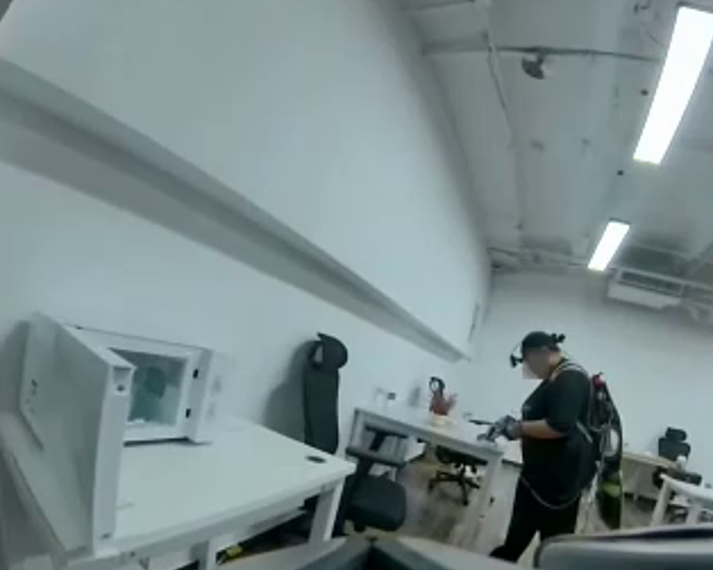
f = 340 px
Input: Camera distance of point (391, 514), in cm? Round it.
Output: Approximately 119 centimeters.
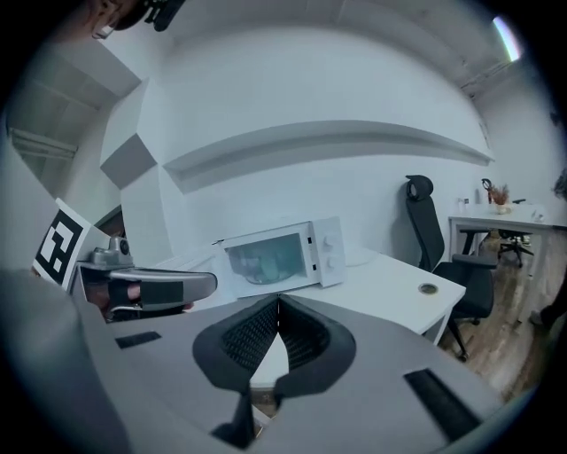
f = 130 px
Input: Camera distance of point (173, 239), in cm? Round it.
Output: Approximately 56 centimeters.
